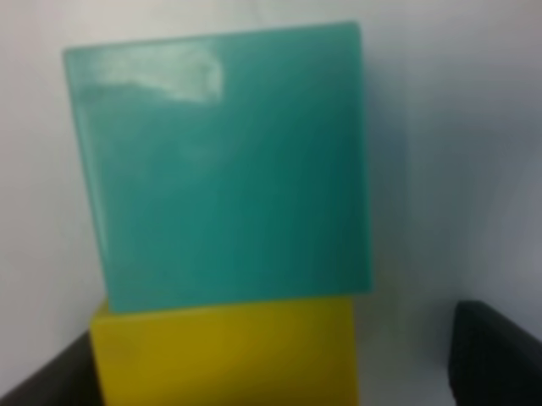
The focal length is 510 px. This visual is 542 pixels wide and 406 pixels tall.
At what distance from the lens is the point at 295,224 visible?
83mm

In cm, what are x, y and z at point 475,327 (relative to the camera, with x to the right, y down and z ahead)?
(4.1, 2.5, 10.5)

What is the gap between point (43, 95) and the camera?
105mm

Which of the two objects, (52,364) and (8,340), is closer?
(52,364)

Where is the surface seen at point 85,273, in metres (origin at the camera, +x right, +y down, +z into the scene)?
(-0.042, 0.016, 0.115)

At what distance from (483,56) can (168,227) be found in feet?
0.24

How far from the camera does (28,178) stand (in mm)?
109

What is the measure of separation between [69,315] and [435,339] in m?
0.09

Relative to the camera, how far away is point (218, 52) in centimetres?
7.6

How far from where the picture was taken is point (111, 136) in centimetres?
7.8

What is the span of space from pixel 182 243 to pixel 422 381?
2.97 inches

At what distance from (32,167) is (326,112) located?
6.6 cm

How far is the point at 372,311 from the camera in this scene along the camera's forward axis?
121mm

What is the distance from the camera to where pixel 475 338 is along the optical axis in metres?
0.10

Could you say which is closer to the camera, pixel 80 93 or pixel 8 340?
pixel 80 93

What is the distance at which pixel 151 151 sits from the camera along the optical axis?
79mm

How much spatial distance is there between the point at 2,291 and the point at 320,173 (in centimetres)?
7.9

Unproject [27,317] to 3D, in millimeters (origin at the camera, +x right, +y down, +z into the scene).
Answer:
(-55, 26, 117)

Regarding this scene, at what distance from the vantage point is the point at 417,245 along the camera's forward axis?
11.7 cm

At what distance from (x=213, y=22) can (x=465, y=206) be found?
6.7cm

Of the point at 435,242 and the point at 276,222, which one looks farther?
the point at 435,242
